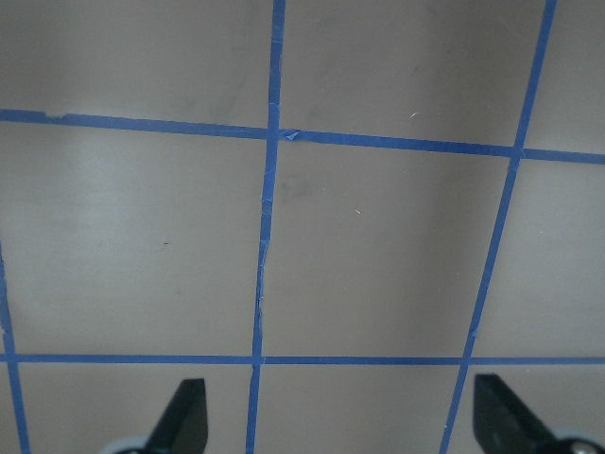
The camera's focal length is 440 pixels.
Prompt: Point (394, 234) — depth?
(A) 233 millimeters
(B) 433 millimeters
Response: B

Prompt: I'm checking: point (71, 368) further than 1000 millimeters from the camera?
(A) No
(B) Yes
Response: A

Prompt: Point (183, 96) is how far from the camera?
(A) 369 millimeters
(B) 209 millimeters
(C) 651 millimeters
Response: A

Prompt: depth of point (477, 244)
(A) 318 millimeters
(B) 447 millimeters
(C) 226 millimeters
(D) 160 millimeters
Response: B

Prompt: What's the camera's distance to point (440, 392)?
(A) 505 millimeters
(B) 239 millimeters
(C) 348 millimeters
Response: A

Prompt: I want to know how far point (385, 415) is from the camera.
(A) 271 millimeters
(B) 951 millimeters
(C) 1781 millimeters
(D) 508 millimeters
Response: D

